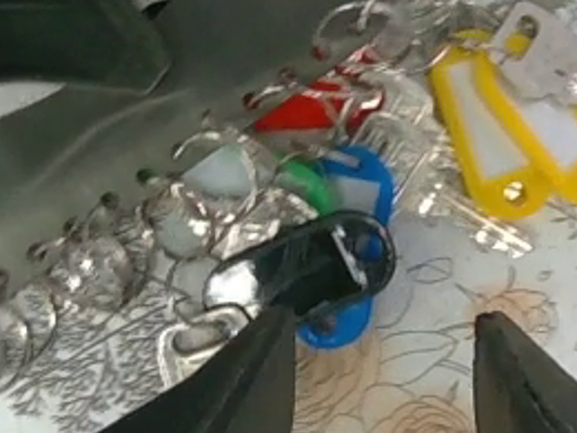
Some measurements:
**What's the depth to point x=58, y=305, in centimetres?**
21.2 centimetres or so.

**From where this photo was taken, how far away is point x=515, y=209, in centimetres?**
It's 21.0 centimetres away.

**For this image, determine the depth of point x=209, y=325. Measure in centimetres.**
It's 21.1 centimetres away.

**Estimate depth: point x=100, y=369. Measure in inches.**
The camera is 8.3 inches from point x=100, y=369.

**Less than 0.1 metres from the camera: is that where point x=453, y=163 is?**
nope

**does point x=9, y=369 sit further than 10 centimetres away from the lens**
yep

